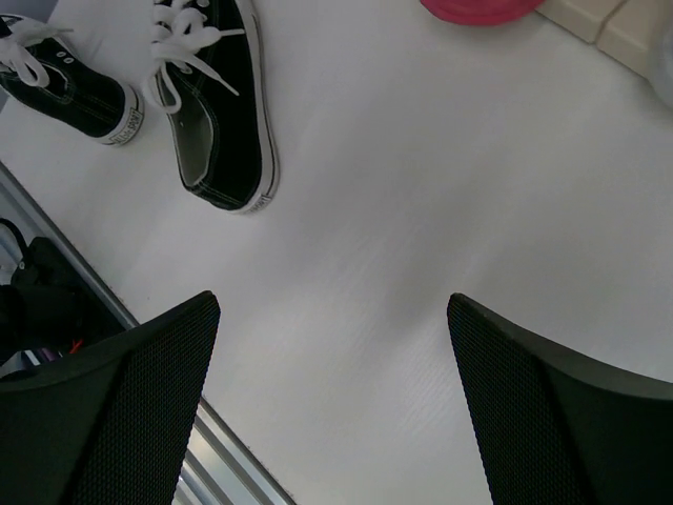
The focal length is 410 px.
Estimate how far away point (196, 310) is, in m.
0.13
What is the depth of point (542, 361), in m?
0.09
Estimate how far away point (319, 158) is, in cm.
33.8
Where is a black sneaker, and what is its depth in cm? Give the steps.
Location: (204, 79)
Edges: (165, 111), (263, 97)
Size in the image = √((263 - 165)² + (111 - 97)²) = 99 px
Real size ≈ 8.0 cm
Depth = focal length × real size / size in the image = 410 × 8.0 / 99 = 33.1 cm
